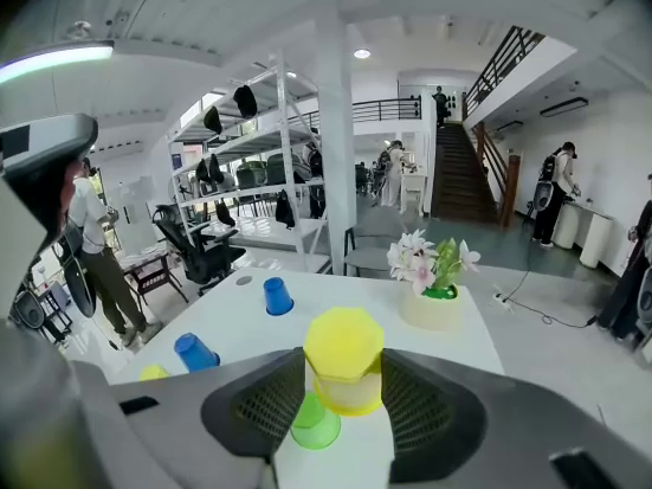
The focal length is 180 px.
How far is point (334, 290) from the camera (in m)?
0.505
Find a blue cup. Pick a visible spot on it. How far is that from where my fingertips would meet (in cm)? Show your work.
Where the fingertips would meet: at (332, 349), depth ≈ 10.7 cm
Blue cup: at (276, 295), depth ≈ 41.0 cm
Forward = object depth − fingertip depth = 41.0 − 10.7 = 30.3 cm
Right of the fingertips ≈ -15.3 cm
Down from the fingertips ≈ 1.9 cm
Straight-line distance = √(forward² + right² + down²) = √(30.3² + (-15.3)² + 1.9²) = 34.0 cm
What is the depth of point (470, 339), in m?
0.315
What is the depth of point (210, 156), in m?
1.297
